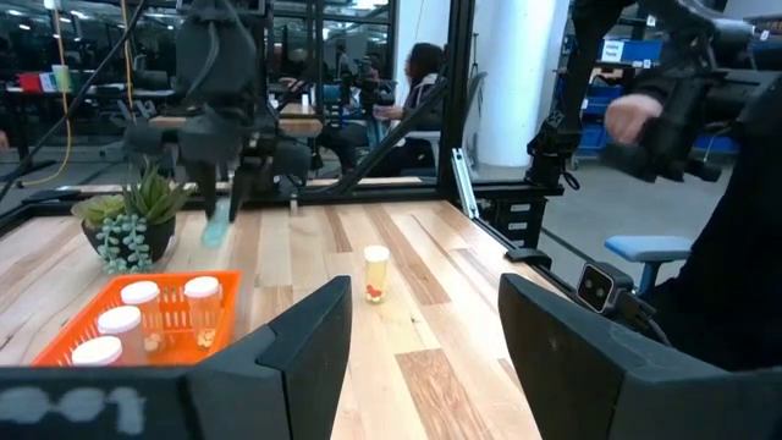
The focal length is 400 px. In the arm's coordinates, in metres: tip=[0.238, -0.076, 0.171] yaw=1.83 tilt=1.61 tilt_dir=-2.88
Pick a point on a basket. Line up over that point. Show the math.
Basket: pixel (183, 353)
Going straight down, the gripper lands: below the image
Gap right in the image ≈ -0.189 m
Gap up in the image ≈ 0.199 m
Image right, in the arm's axes = (cos(yaw), sin(yaw)) = (cos(1.83), sin(1.83)) = (-0.256, 0.967)
Image up, in the arm's axes = (-sin(yaw), cos(yaw)) = (-0.967, -0.256)
Move = gap right · image right + gap up · image up = -0.189 · (-0.256, 0.967) + 0.199 · (-0.967, -0.256) = (-0.144, -0.234) m
Goal = tip + move = (0.238, -0.076) + (-0.144, -0.234) = (0.094, -0.310) m
Length of the move = √((-0.144)² + (-0.234)²) = 0.275 m
Already lined up (within 0.02 m)? 0.275 ≥ 0.02, so no
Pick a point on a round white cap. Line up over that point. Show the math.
Round white cap: pixel (142, 291)
Going straight down, the gripper lands: below the image
Gap right in the image ≈ -0.216 m
Gap up in the image ≈ 0.198 m
Image right, in the arm's axes = (cos(yaw), sin(yaw)) = (cos(1.83), sin(1.83)) = (-0.256, 0.967)
Image up, in the arm's axes = (-sin(yaw), cos(yaw)) = (-0.967, -0.256)
Move = gap right · image right + gap up · image up = -0.216 · (-0.256, 0.967) + 0.198 · (-0.967, -0.256) = (-0.136, -0.260) m
Goal = tip + move = (0.238, -0.076) + (-0.136, -0.260) = (0.102, -0.336) m
Length of the move = √((-0.136)² + (-0.260)²) = 0.293 m
Already lined up (within 0.02 m)? 0.293 ≥ 0.02, so no
